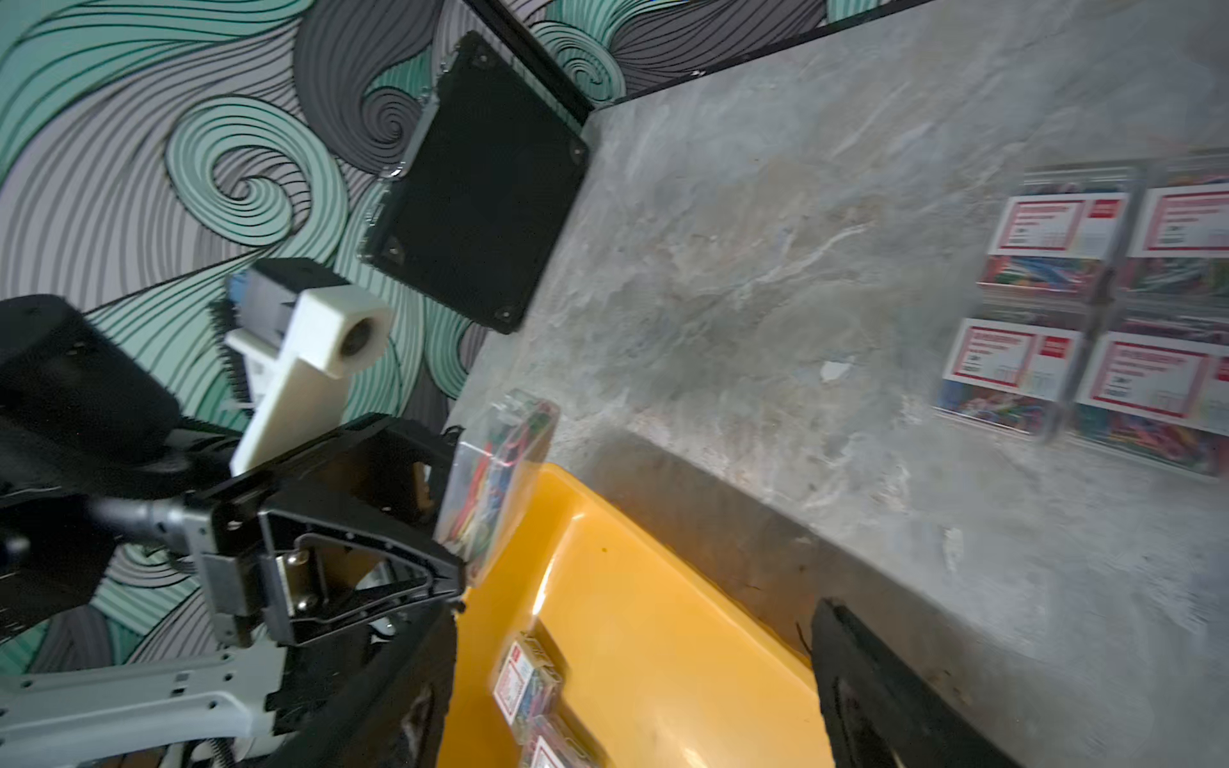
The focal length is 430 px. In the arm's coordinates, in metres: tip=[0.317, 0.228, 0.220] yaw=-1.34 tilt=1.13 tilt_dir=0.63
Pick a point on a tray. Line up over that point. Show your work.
Tray: at (664, 639)
Going straight down, the gripper lands at: (872, 641)
Offset right in the image ≈ -0.139 m
Offset up in the image ≈ 0.000 m
Image right, in the arm's axes = (cos(yaw), sin(yaw)) = (cos(-1.34), sin(-1.34)) = (0.229, -0.973)
Image up, in the arm's axes = (-sin(yaw), cos(yaw)) = (0.973, 0.229)
Move = offset right * image right + offset up * image up = -0.139 * (0.229, -0.973) + 0.000 * (0.973, 0.229) = (-0.032, 0.135) m
New position = tip + move = (0.317, 0.228) + (-0.032, 0.135) = (0.285, 0.363) m
Distance to move = sqrt((-0.032)^2 + 0.135^2) = 0.139 m
Lined up already (within 0.02 m)? 0.139 >= 0.02, so no
